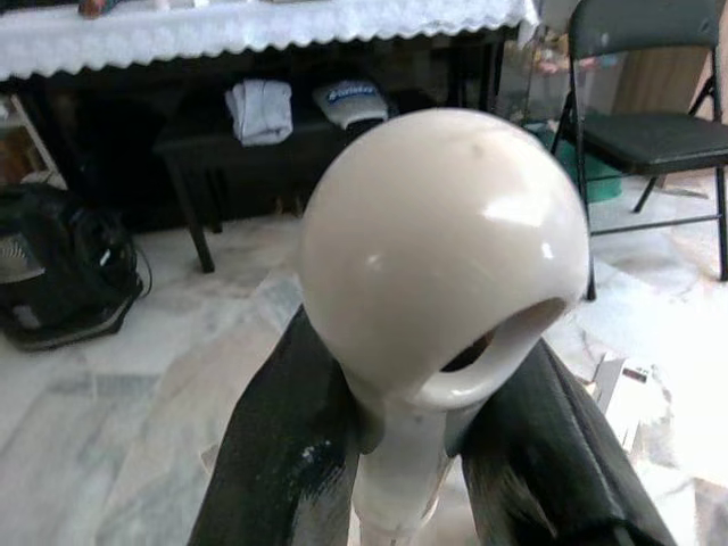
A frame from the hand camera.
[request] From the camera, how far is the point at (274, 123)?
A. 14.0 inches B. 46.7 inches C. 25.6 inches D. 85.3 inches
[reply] B. 46.7 inches
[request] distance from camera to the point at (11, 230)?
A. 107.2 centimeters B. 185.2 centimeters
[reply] A. 107.2 centimeters
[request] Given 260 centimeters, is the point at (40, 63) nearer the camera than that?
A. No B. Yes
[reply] B. Yes
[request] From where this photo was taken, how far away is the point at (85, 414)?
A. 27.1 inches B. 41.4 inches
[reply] B. 41.4 inches
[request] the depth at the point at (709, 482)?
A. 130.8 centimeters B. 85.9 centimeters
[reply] B. 85.9 centimeters
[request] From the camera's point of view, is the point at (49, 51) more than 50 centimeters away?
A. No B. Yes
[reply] B. Yes
